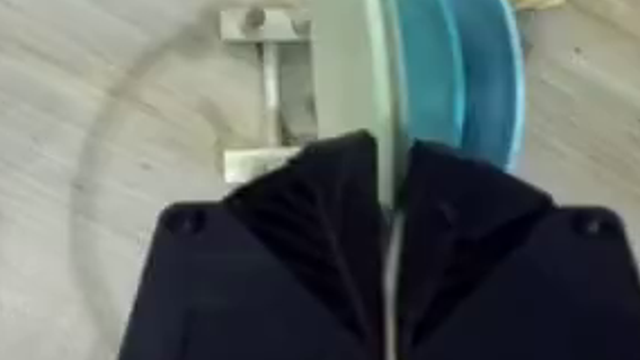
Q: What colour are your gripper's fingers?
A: Black
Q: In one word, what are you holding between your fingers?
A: Plate
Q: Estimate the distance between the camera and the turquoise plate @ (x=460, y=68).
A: Around 30.6 cm
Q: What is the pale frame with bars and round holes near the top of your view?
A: A rack
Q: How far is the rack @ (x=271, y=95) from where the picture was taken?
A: Around 40.2 cm
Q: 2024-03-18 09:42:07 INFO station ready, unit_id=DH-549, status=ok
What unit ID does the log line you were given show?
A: DH-549
